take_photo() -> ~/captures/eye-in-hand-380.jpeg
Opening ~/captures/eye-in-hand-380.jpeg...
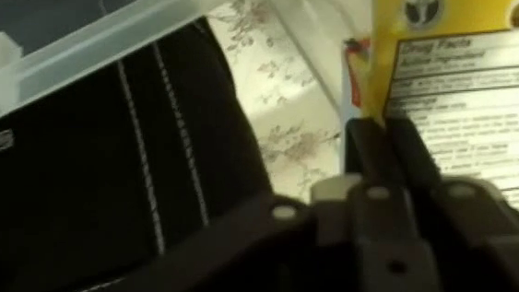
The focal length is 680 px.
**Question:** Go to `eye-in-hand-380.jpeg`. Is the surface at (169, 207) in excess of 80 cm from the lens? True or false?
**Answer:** false

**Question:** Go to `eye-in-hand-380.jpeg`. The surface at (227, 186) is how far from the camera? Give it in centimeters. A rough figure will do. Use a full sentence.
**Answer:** Seen from the camera, the surface at (227, 186) lies at a depth of 41 cm.

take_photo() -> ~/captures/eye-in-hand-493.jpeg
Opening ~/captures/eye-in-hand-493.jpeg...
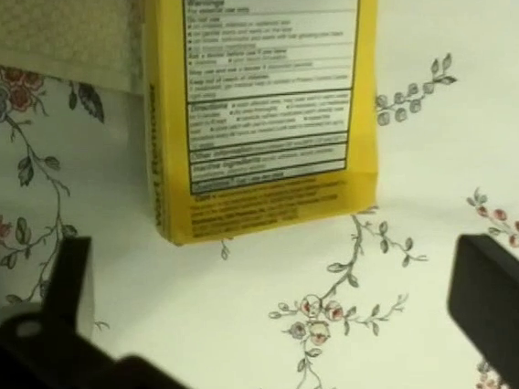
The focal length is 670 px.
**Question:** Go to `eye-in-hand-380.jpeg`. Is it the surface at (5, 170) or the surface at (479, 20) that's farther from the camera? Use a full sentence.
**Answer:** Between the surface at (479, 20) and the surface at (5, 170), the one that lies farther from the camera is the surface at (5, 170).

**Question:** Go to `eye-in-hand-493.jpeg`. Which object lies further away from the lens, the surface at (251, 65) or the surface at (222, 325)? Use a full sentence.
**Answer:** Ranking the surface at (251, 65) and the surface at (222, 325) by depth, the farther comes out as the surface at (222, 325).

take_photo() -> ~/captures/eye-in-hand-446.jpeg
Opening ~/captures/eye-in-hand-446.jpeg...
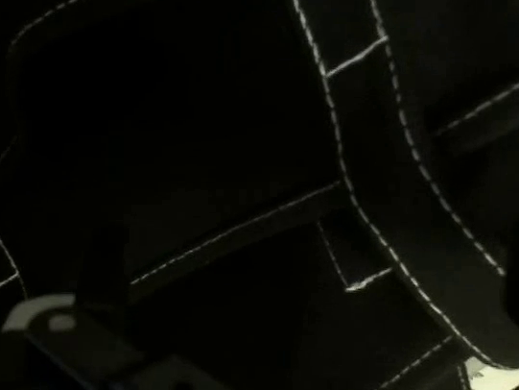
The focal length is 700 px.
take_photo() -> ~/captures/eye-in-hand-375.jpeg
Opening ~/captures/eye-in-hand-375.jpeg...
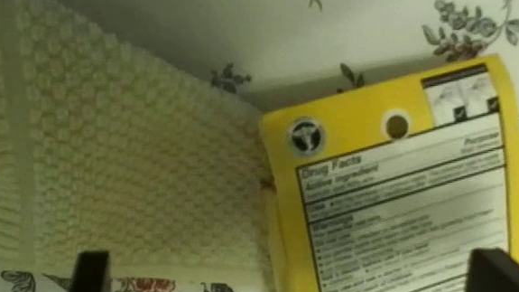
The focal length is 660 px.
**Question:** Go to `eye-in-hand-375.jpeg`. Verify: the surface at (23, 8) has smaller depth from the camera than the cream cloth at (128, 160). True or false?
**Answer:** true

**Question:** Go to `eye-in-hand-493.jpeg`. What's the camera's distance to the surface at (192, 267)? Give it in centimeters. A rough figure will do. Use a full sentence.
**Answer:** Looking through the camera, the surface at (192, 267) is about 26 cm away.

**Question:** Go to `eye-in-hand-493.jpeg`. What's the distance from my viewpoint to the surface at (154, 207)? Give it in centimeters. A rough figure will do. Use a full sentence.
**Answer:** Along the camera's viewing axis, the surface at (154, 207) is 23 cm out.

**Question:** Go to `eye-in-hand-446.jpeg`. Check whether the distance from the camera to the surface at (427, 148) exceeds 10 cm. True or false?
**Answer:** true

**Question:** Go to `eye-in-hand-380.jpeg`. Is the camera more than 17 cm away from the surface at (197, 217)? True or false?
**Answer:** true

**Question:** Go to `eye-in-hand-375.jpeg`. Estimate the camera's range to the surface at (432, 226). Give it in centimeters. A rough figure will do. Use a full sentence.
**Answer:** In camera coordinates, the surface at (432, 226) has a depth of 21 cm.

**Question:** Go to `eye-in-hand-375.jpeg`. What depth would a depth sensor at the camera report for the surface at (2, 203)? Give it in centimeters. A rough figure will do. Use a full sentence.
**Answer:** Relative to the camera, the surface at (2, 203) sits at a depth of 19 cm.

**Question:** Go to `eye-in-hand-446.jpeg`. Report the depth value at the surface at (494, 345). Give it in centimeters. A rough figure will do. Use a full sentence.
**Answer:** The surface at (494, 345) is at a depth of 24 cm.

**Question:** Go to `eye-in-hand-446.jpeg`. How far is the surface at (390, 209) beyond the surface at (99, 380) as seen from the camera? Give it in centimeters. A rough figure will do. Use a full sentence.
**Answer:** The additional distance from the camera to the surface at (390, 209), beyond the surface at (99, 380), is 12 cm.

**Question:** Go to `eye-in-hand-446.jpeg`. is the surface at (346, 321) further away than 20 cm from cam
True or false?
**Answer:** true

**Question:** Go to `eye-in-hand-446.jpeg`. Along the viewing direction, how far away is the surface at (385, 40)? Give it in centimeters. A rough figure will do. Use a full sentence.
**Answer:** Measured from the camera, the surface at (385, 40) is 21 cm away.

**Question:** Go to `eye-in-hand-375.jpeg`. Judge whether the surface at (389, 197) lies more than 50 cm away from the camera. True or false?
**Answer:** false

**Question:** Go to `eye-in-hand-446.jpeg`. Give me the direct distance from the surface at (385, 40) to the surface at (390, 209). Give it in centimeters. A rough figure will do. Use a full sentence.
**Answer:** The vector from the surface at (385, 40) to the surface at (390, 209) has a length of 5 cm.

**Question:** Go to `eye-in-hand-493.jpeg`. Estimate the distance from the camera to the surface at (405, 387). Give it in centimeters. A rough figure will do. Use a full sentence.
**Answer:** Measured from the camera, the surface at (405, 387) is 30 cm away.

